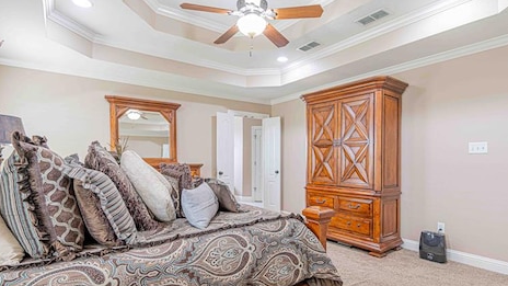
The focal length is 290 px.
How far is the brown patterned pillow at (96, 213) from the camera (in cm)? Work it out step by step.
Edges: (75, 180), (108, 246)
Physical span ~ 35.5 cm
Span in the image = sqrt((108 - 75)**2 + (246 - 180)**2) = 74 px
Depth = focal length * physical span / span in the image = 290 * 35.5 / 74 = 139.1 cm
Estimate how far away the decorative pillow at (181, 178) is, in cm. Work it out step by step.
Edges: (165, 163), (192, 188)
Physical span ~ 29.9 cm
Span in the image = sqrt((192 - 165)**2 + (188 - 163)**2) = 37 px
Depth = focal length * physical span / span in the image = 290 * 29.9 / 37 = 234.4 cm
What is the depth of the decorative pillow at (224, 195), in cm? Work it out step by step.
Edges: (213, 179), (233, 212)
Physical span ~ 29.8 cm
Span in the image = sqrt((233 - 213)**2 + (212 - 179)**2) = 39 px
Depth = focal length * physical span / span in the image = 290 * 29.8 / 39 = 221.6 cm
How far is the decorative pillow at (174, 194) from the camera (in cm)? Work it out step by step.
Edges: (169, 176), (182, 217)
Physical span ~ 32.7 cm
Span in the image = sqrt((182 - 169)**2 + (217 - 176)**2) = 43 px
Depth = focal length * physical span / span in the image = 290 * 32.7 / 43 = 220.5 cm
